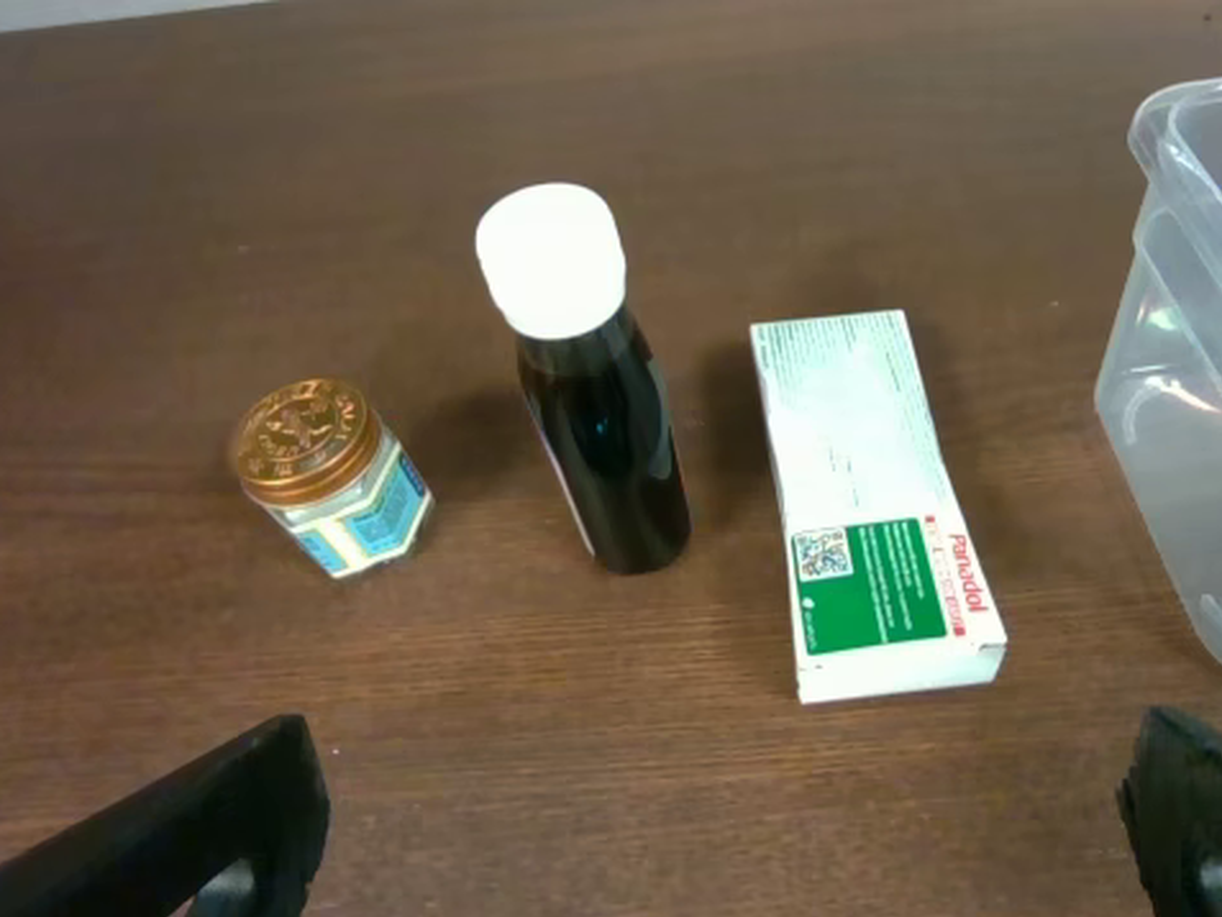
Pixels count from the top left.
Which is further into the scene, the white-and-green carton or the white cap? Answer in a sentence.
The white-and-green carton is the more distant one.

How wide does the hand have to open to take the white-and-green carton? Answer in a sentence.
I'd estimate 45 millimetres.

Is the breadth of the white cap smaller than 70 millimetres? Yes or no?
Yes

